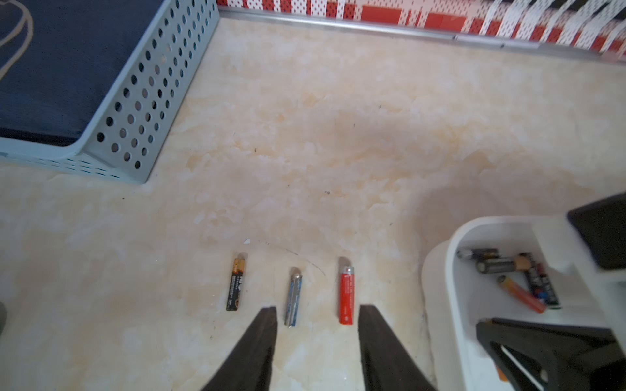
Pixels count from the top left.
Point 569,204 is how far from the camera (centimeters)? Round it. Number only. 27
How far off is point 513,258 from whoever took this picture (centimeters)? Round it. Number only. 23
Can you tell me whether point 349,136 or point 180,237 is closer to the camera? point 180,237
